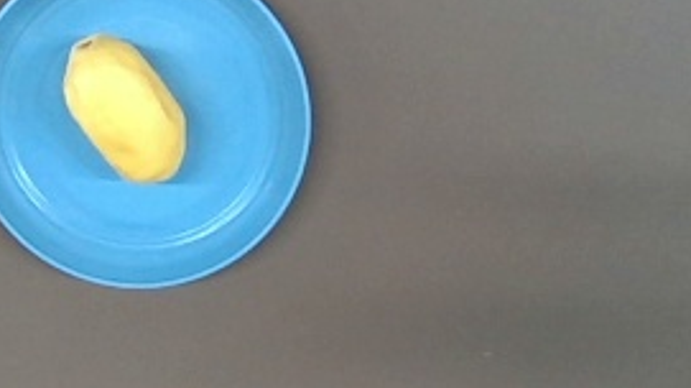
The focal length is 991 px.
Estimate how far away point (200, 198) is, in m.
0.587
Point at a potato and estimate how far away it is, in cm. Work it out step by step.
Location: (125, 110)
Edge pixels: (78, 43), (174, 175)
Size in the image = sqrt((174 - 78)^2 + (175 - 43)^2) = 163 px
True size: about 8.9 cm
Depth = focal length * true size / size in the image = 991 * 8.9 / 163 = 54.1 cm
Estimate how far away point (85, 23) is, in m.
0.564
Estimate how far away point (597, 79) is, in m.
0.573
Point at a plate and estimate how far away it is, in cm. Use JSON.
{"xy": [238, 63], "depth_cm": 56.7}
